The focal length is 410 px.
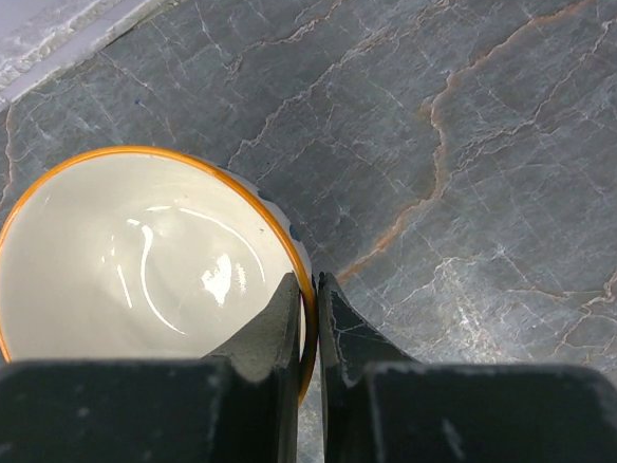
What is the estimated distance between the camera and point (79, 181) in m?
0.134

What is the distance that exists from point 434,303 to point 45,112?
238 mm

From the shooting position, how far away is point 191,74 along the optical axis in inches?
8.57

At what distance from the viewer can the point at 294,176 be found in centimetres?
21.3

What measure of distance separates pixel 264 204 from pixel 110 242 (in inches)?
2.84

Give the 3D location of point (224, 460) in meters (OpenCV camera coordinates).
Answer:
(-0.006, 0.017, 0.031)

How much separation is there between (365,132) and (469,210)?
0.064m

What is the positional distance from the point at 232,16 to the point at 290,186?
0.091 meters

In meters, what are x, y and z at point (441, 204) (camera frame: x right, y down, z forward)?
(0.065, -0.013, 0.201)

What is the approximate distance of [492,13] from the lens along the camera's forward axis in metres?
0.188

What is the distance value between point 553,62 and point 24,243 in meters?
0.226

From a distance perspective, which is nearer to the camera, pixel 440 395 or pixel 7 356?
pixel 440 395

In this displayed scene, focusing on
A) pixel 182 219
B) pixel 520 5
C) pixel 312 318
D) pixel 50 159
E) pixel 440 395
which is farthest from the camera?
pixel 50 159

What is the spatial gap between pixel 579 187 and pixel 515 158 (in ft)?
0.106

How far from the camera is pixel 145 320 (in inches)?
6.60

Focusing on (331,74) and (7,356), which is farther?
(331,74)

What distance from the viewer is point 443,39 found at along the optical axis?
0.634 ft

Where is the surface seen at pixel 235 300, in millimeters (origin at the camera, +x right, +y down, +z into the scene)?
(-29, 28, 164)

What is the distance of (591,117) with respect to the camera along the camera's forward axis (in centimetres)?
18.5

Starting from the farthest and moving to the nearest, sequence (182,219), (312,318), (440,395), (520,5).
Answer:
1. (520,5)
2. (182,219)
3. (312,318)
4. (440,395)

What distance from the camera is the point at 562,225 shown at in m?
0.191

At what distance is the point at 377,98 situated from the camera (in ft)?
0.661

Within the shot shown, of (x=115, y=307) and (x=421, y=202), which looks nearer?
(x=115, y=307)
